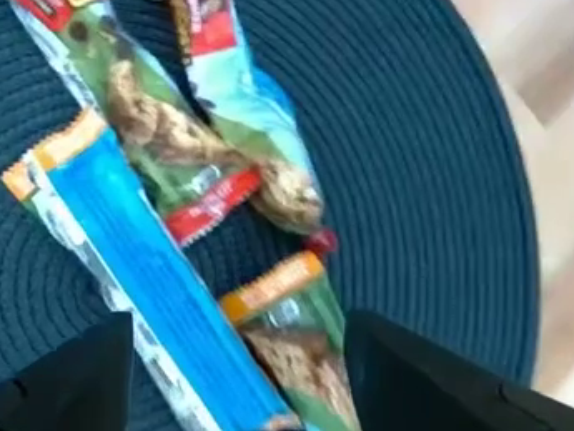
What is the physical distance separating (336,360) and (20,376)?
141 mm

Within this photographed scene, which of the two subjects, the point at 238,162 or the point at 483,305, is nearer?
the point at 238,162

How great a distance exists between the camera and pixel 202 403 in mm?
177

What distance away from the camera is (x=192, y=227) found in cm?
18.6

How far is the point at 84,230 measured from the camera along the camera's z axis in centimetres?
16.5

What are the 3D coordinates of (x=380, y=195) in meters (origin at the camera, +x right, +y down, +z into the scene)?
(0.037, -0.008, 0.233)

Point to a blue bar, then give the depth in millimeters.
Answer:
(158,295), 172 millimeters

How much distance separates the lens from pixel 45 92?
0.183 meters

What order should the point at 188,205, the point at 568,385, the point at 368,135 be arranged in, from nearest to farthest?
the point at 188,205, the point at 368,135, the point at 568,385

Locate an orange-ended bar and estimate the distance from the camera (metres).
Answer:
(310, 375), 0.193 metres

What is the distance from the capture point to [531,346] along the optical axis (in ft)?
0.850

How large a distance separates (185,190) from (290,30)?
84 millimetres

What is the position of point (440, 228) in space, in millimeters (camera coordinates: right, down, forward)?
(64, 6, 244)

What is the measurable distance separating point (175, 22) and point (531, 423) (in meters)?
0.167

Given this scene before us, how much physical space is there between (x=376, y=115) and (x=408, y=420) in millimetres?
170

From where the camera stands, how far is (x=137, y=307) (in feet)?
0.556

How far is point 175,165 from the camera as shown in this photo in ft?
0.599

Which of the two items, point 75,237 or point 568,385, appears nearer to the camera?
point 75,237

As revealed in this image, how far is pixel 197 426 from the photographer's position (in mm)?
179
